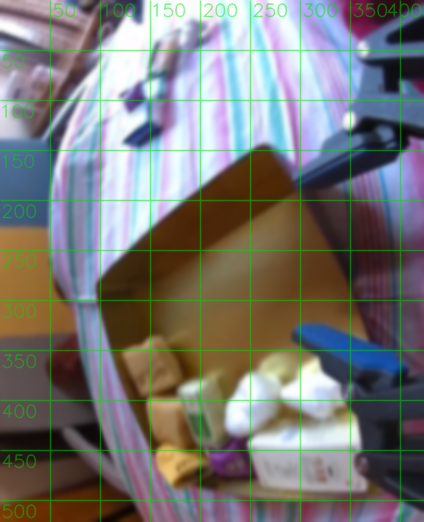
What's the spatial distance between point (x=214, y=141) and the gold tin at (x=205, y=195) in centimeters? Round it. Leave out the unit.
10

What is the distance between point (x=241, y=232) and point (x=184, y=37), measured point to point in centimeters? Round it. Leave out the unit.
32

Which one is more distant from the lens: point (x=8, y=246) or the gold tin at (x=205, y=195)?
point (x=8, y=246)

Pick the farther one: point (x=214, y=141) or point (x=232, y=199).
point (x=214, y=141)

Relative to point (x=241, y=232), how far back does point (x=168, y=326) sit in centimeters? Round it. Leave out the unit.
6

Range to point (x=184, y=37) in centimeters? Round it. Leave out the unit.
30

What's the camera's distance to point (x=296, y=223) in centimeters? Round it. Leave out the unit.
21

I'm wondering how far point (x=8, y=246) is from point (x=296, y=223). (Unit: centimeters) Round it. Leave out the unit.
95

